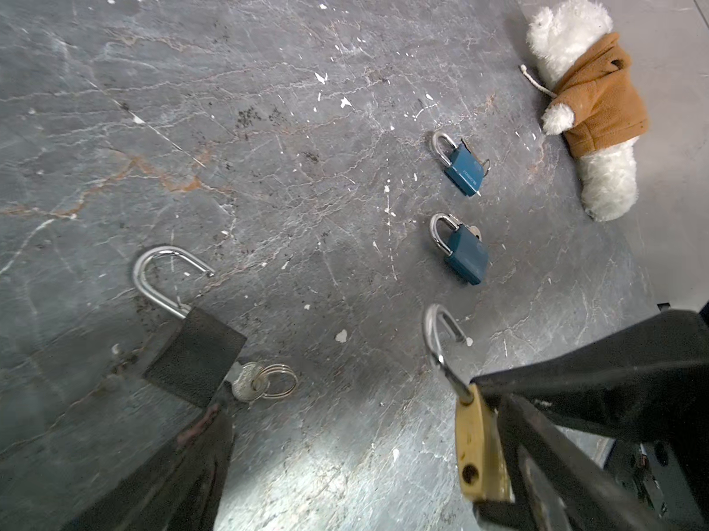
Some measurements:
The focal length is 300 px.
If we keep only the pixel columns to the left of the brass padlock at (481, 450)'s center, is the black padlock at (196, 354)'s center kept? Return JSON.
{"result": "yes"}
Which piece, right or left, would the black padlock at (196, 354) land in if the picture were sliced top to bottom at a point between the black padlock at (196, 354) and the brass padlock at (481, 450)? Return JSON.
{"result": "left"}
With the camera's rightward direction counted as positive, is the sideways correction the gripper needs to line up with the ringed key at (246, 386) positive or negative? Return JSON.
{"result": "negative"}
